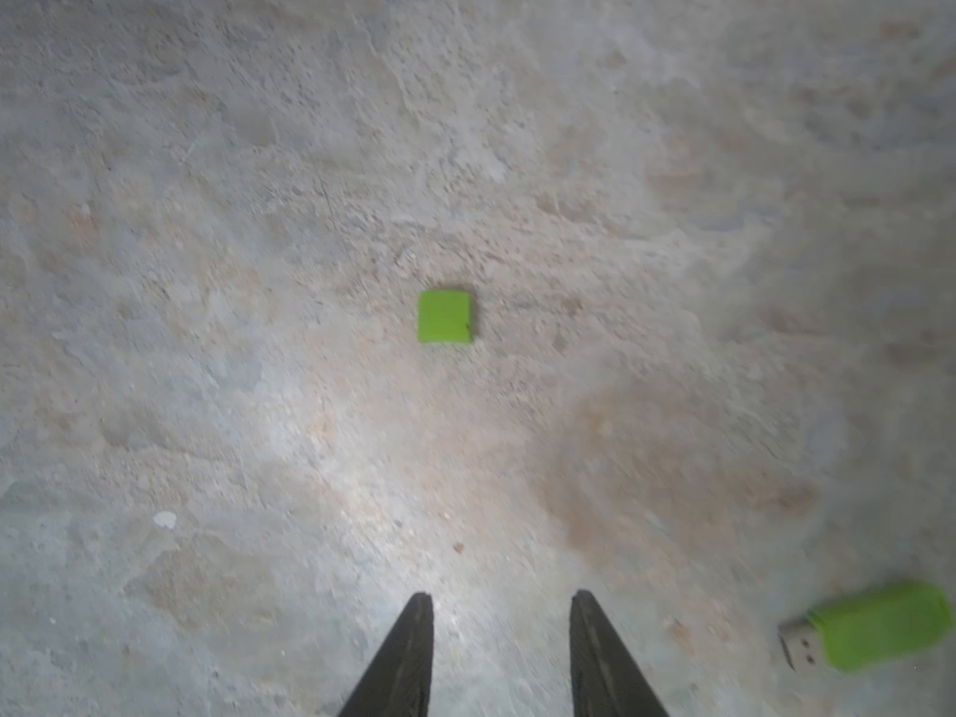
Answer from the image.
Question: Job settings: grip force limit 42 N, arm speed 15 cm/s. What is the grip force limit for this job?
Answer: 42 N

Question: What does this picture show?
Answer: A small green square piece and a green USB drive with a metal connector lie on a mottled stone-like surface, with two dark gripper fingers at the bottom edge.

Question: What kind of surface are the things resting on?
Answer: They are on a flat, worn-looking surface that resembles stone or concrete.

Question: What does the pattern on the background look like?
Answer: It is mottled and blotchy, with grey, tan and brownish patches.

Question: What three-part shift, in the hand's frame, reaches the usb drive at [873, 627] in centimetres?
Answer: Right by 13.0 centimetres / down by 4.7 centimetres / forward by 2.8 centimetres.

